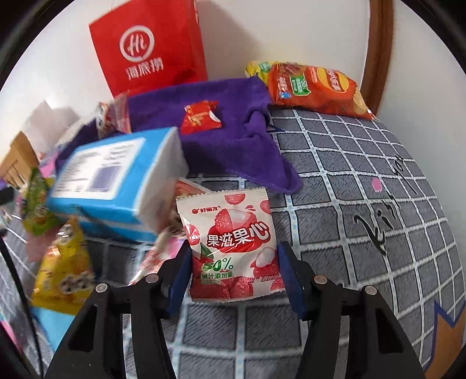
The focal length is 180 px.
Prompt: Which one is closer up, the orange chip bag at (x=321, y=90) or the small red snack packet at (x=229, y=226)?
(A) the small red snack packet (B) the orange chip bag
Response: A

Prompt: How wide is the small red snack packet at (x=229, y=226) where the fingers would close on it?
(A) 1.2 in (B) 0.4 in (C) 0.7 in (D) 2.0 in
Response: D

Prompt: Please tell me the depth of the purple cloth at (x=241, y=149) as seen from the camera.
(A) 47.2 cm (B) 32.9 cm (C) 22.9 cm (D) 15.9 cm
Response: D

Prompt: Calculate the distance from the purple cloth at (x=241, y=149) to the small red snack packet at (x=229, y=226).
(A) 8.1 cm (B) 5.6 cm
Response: A

